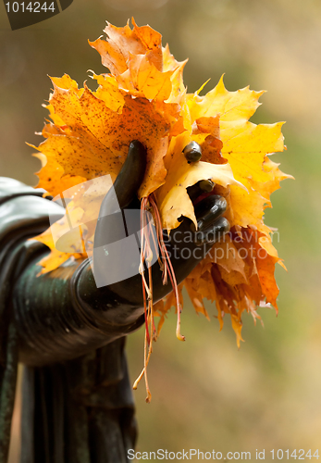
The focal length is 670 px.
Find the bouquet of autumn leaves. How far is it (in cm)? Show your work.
Position in the image: (168, 174)
Edge pixels: (91, 43), (277, 307)
Size in the image = √((277 - 91)² + (307 - 43)²) = 323 px
True size ≈ 30.0 cm
Depth = focal length · true size / size in the image = 670 · 30.0 / 323 = 62.2 cm
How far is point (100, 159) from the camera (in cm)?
63.3
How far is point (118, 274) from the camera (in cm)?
64.7
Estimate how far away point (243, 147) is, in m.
0.645
